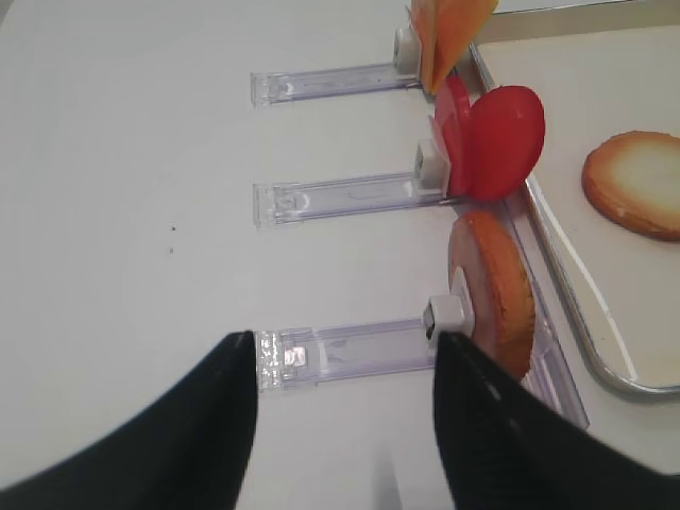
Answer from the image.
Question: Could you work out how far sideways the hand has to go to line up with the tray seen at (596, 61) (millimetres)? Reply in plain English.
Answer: Approximately 218 mm to the right.

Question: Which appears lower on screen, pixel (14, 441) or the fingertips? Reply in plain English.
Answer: Pixel (14, 441) is lower in the photo.

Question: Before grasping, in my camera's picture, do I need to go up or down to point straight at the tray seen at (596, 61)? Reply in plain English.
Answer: It has to go up to point at the tray seen at (596, 61).

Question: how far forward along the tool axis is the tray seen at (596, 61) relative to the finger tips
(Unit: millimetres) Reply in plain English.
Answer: It's 359 mm.

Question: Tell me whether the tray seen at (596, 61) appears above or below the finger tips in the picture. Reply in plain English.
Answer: In the picture, the tray seen at (596, 61) is above the finger tips.

